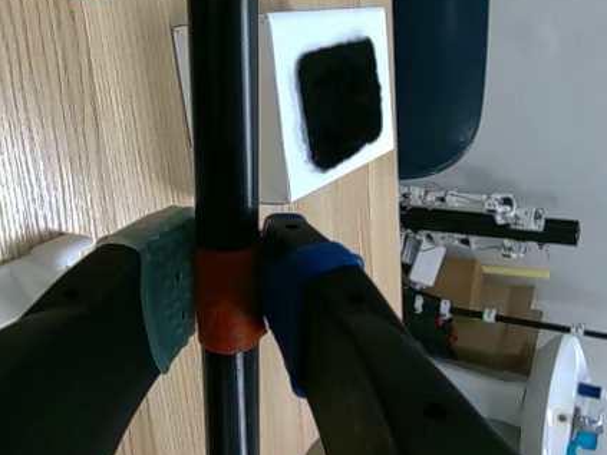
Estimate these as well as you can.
| measured depth of the spot at pixel (78, 396) | 7.6cm |
| the spot at pixel (213, 375) distance from lens | 11.9cm |
| range to the spot at pixel (399, 454) | 6.1cm |
| closer one (the spot at pixel (162, 346), the spot at pixel (591, 322)) | the spot at pixel (162, 346) |
| the spot at pixel (413, 194) depth (from camera) | 191.6cm |
| depth reading for the spot at pixel (363, 309) | 8.8cm |
| Euclidean the spot at pixel (213, 375)–the spot at pixel (591, 322) | 231.8cm |
